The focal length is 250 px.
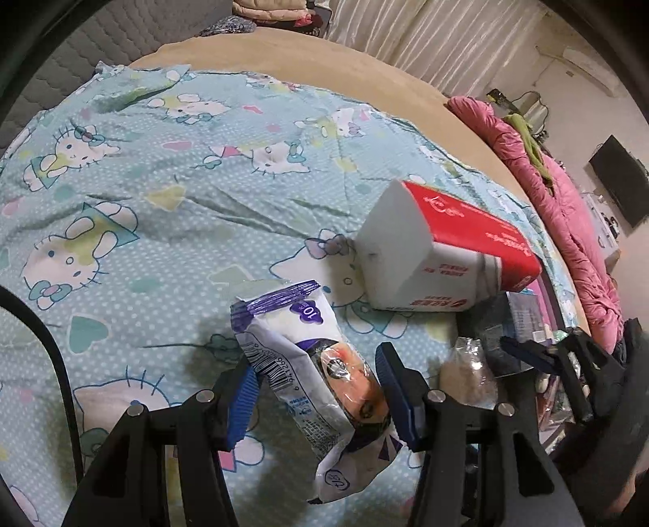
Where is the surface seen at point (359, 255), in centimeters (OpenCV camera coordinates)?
(3.3, -2.5, 21.8)

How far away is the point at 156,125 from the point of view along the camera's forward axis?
207 millimetres

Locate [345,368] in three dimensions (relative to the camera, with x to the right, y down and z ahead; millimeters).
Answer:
(10, 36, 100)

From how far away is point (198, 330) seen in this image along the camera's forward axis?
0.135 meters

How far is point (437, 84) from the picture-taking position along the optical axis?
76.71 inches

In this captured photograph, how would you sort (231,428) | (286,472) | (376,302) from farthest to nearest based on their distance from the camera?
(376,302), (286,472), (231,428)

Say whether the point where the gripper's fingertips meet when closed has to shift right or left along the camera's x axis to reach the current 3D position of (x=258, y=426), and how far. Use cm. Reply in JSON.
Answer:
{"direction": "left", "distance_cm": 3.6}

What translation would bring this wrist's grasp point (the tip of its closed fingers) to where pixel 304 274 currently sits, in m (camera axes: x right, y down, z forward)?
(-0.013, -0.042, 0.060)

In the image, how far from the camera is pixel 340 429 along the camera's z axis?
0.093 metres

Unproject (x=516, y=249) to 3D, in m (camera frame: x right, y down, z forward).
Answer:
(0.182, -0.032, 0.179)

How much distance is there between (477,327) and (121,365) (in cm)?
28.5

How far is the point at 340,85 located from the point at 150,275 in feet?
1.863

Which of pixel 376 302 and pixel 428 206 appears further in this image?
pixel 376 302

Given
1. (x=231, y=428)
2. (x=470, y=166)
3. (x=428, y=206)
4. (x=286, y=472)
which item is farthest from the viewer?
(x=470, y=166)

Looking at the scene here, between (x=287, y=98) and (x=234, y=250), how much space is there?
319mm

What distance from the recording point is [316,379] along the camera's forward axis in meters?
0.094

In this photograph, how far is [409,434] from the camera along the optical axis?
0.067 metres

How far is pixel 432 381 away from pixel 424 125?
1.994 ft

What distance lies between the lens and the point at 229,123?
25.1 centimetres

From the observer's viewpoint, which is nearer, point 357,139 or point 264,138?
point 264,138

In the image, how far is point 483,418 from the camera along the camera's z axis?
6.4 centimetres

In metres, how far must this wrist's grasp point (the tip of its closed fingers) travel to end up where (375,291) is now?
0.081

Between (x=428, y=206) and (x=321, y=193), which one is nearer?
(x=428, y=206)

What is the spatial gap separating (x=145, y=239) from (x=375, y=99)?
57.9cm

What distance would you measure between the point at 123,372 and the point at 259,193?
0.177m

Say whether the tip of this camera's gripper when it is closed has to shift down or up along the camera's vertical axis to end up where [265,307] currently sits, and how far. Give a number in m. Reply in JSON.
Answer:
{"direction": "up", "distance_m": 0.024}

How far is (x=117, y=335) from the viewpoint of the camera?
4.38 inches
